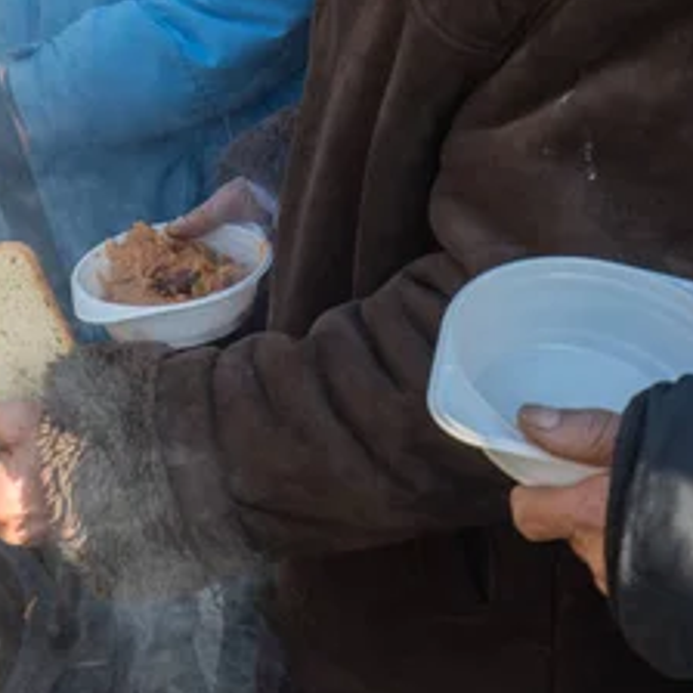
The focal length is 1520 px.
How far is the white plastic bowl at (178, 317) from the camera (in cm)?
232.6
